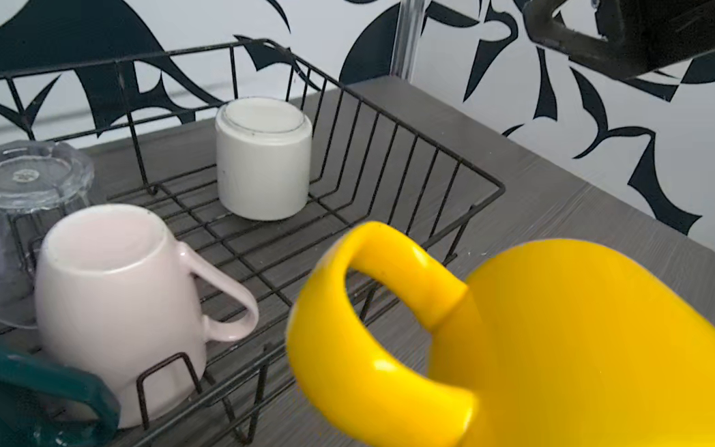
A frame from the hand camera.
Q1. What's the z-distance of the spot at [48, 149] from the camera? Give it in metres.
A1. 0.333

Q2. Looking from the camera, how much further away is the spot at [261, 51] than the spot at [91, 52]? Give it in metres.
A2. 0.142

Q3. What depth would a depth sensor at the camera report for the spot at [688, 198]? Give it in metres.
A3. 0.618

